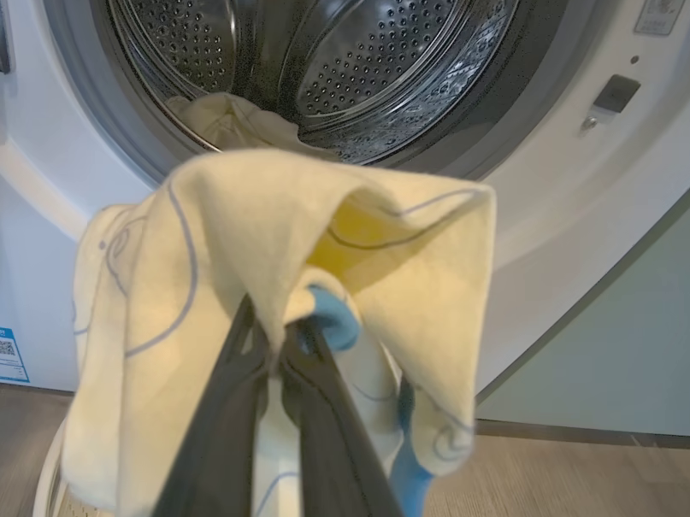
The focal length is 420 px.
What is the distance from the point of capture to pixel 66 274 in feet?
1.07

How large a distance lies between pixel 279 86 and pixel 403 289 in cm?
55.9

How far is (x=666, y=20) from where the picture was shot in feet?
0.89

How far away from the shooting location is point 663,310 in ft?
1.48

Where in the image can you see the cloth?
(210, 245)

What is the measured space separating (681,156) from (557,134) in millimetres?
87

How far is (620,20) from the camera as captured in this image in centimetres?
26.9

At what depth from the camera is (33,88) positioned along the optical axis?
23.9 cm

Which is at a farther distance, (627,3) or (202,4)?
(202,4)

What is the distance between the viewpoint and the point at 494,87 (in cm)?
32.6

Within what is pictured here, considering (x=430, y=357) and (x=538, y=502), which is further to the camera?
(x=538, y=502)

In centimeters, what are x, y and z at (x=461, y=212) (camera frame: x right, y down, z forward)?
(2.7, -1.1, 10.5)

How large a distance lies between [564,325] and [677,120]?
0.712 feet

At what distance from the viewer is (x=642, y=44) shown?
280 millimetres

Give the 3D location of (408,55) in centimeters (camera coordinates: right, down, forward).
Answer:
(8.7, -28.0, 58.6)

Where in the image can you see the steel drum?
[330, 31]

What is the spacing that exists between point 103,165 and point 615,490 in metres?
0.82

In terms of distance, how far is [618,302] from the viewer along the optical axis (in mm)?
434

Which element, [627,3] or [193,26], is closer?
[627,3]
